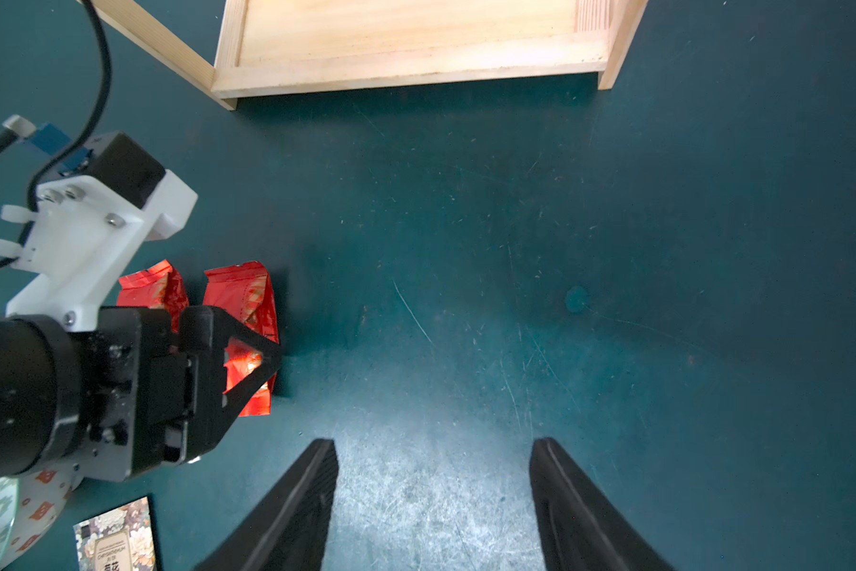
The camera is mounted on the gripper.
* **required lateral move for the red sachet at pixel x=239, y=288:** left
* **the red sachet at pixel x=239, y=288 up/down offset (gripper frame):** down: 0.022 m
